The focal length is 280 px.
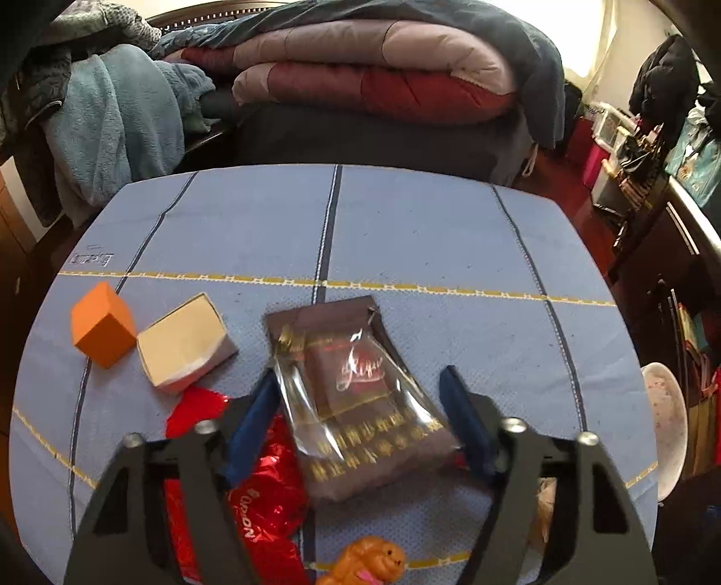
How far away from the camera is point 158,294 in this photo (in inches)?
6.19

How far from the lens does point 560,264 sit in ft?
0.666

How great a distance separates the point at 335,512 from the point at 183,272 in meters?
0.180

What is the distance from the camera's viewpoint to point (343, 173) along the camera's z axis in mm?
250

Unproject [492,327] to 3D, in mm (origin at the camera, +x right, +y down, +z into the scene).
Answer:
(82, 18, 160)

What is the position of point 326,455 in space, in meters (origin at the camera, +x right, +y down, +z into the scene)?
(-0.011, 0.050, 0.077)

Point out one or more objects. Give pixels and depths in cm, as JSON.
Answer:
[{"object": "brown cellophane-wrapped packet", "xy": [355, 396], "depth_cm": 9.1}]

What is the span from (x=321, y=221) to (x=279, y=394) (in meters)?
0.145

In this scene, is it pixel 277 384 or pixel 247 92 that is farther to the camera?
pixel 247 92

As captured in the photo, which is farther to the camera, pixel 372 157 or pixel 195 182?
pixel 372 157

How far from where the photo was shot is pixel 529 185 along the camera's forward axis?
4.371ft

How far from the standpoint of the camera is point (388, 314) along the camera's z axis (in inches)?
6.34

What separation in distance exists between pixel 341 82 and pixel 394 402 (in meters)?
0.450

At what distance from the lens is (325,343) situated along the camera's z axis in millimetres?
106

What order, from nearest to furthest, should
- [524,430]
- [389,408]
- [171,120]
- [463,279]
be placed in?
1. [524,430]
2. [389,408]
3. [463,279]
4. [171,120]

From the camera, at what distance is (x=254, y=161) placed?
562 mm

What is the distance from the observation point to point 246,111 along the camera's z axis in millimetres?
476

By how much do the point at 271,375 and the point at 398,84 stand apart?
0.399 m
